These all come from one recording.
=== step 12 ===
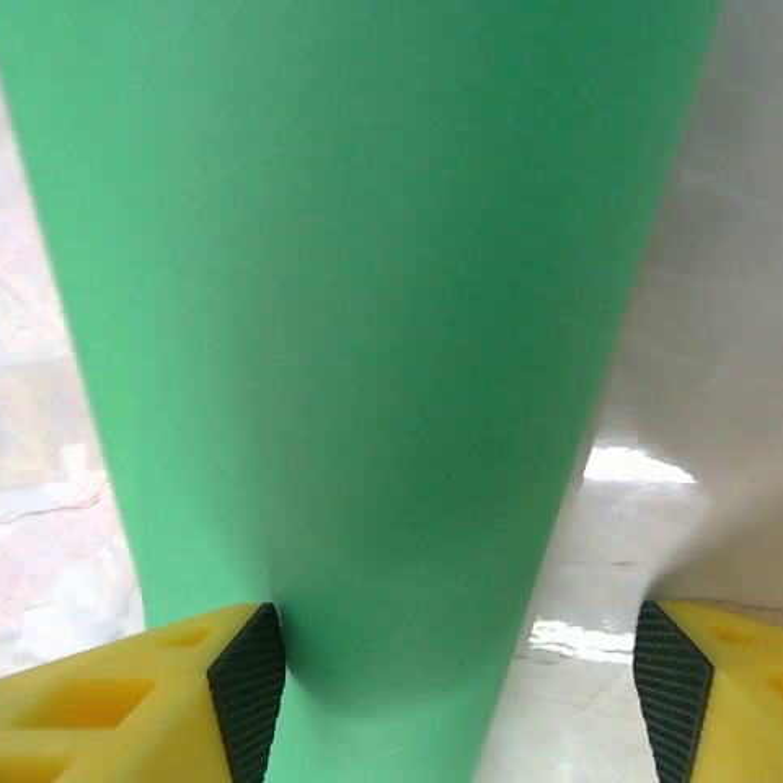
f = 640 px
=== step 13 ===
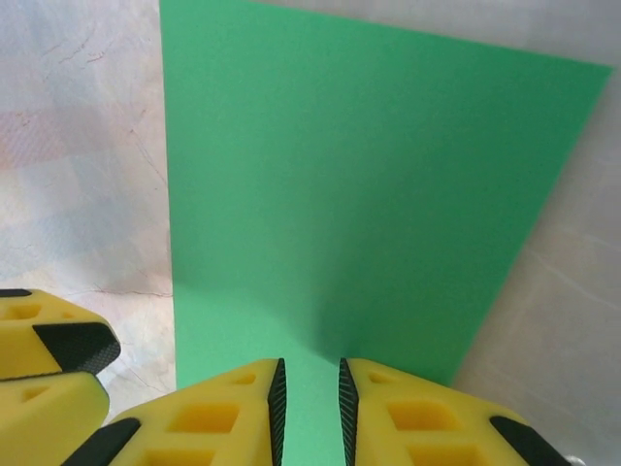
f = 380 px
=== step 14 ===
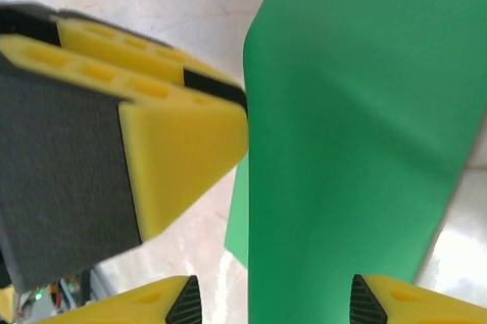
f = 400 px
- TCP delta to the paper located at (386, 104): 35 mm right, 29 mm up, 51 mm forward
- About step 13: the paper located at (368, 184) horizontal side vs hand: right
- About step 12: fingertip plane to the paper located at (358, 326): 10 mm
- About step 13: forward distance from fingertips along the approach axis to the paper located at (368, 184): 7 mm
